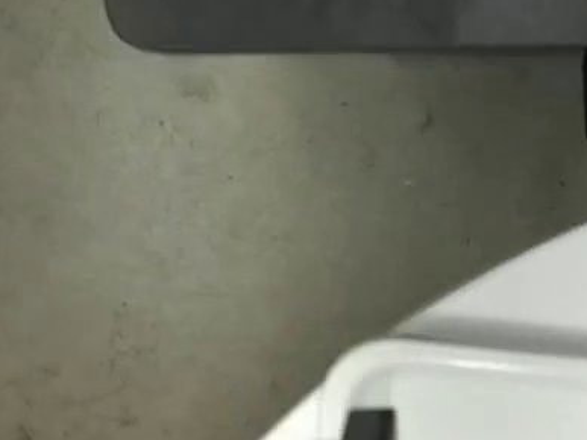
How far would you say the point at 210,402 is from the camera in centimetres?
143.7

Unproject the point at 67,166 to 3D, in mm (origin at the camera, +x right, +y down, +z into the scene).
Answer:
(-274, -64, 1464)

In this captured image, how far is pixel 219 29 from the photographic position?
50.6 cm

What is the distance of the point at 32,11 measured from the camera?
1466 mm

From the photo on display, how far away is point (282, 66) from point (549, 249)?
951 mm

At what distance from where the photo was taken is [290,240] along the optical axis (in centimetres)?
139.8

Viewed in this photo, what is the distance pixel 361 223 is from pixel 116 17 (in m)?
0.877

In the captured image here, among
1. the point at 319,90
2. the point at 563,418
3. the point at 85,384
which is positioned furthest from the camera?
the point at 85,384

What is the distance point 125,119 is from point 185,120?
0.251ft

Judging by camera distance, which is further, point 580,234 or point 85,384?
point 85,384

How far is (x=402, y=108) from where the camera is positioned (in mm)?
1355

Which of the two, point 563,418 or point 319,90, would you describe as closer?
point 563,418

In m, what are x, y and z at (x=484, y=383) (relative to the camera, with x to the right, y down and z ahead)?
(0.081, 0.069, 0.466)

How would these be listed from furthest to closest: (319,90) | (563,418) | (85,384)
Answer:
(85,384) > (319,90) > (563,418)

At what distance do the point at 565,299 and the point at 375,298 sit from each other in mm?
911

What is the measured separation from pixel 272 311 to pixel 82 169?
29.4cm

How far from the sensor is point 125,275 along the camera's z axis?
1452 millimetres

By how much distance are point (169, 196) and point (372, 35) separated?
960 mm

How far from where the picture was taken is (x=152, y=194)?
1438mm

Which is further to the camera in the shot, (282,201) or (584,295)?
(282,201)

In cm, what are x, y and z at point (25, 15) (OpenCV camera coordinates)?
(-32.0, -24.6, 146.9)

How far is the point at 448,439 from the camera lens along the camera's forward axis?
0.472m

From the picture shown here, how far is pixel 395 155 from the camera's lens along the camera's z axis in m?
1.360
